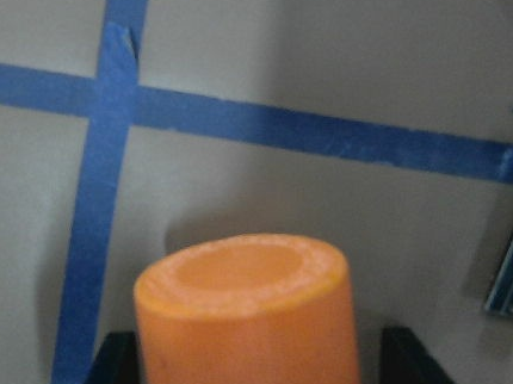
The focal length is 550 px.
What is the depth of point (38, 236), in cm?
14.4
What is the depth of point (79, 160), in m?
0.14
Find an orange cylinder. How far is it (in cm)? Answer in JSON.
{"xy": [247, 317], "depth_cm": 10.2}
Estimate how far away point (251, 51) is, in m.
0.14
